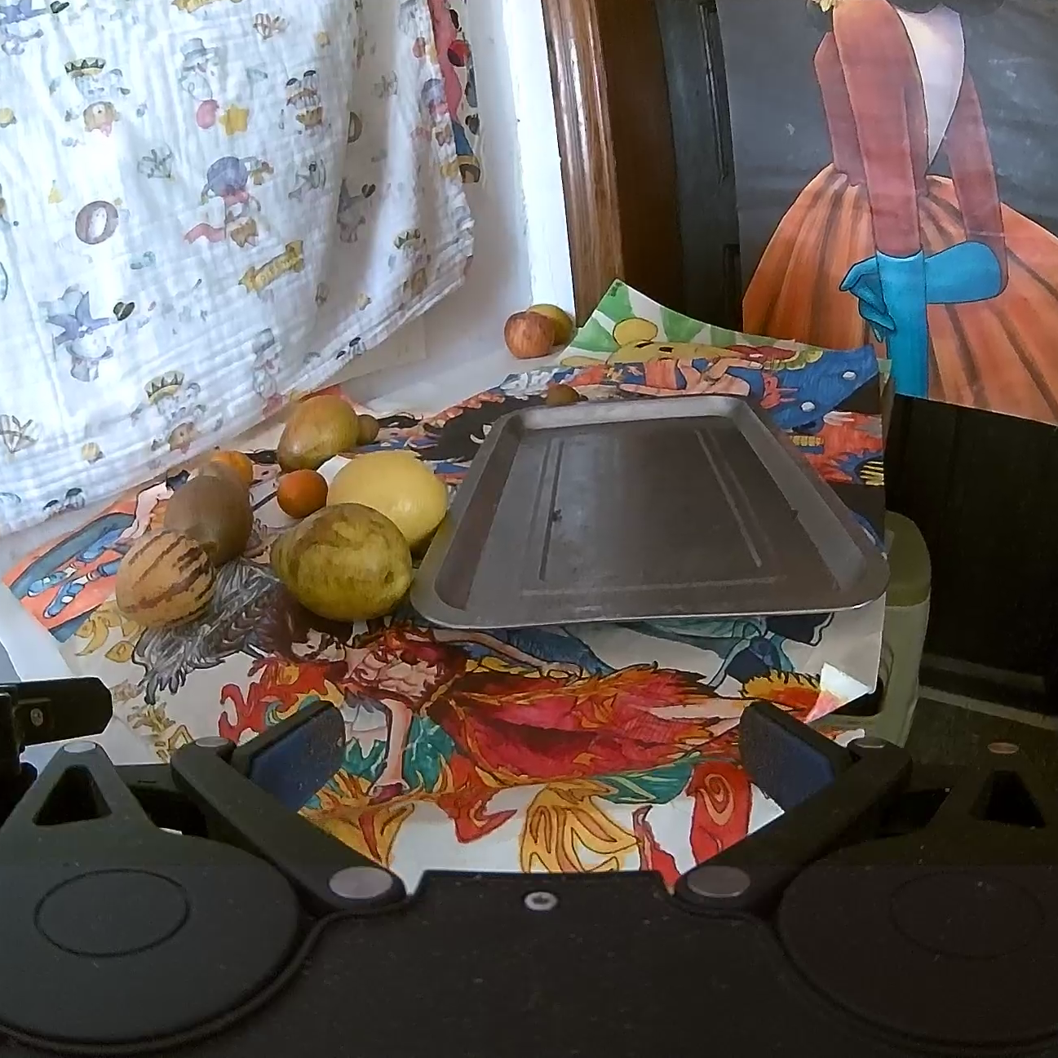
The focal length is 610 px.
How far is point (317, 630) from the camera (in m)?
0.26
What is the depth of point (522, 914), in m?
0.05
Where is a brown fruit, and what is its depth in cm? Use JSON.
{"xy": [532, 334], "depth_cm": 70.9}
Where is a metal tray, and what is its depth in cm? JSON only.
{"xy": [672, 507], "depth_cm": 33.2}
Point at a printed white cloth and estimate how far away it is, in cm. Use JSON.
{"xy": [151, 216], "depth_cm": 34.2}
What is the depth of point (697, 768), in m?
0.17
